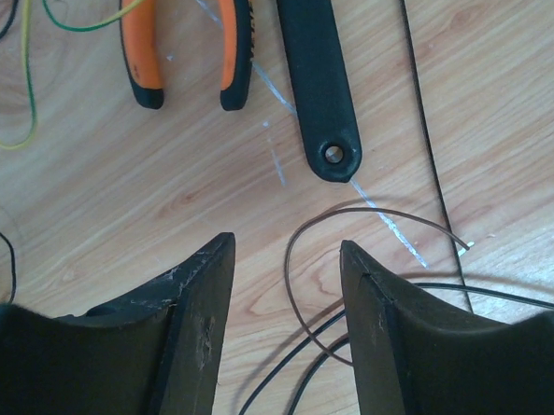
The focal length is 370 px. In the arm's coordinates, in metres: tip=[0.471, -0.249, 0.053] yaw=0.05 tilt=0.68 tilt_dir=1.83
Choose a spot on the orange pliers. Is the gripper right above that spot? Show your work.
Orange pliers: at (141, 36)
Spot straight below the gripper: (296, 223)
Gap right in the picture ≈ -0.066 m
Gap up in the picture ≈ 0.082 m
Picture right, in the arm's axes = (cos(yaw), sin(yaw)) = (cos(0.05), sin(0.05)) = (0.999, 0.050)
Picture up, in the arm's axes = (-sin(yaw), cos(yaw)) = (-0.050, 0.999)
Move = gap right × picture right + gap up × picture up = -0.066 × (0.999, 0.050) + 0.082 × (-0.050, 0.999) = (-0.070, 0.079) m
Goal = tip + move = (0.471, -0.249) + (-0.070, 0.079) = (0.401, -0.170) m
Length of the move = √((-0.070)² + 0.079²) = 0.106 m
Lined up (within 0.02 m)? 0.106 ≥ 0.02, so no
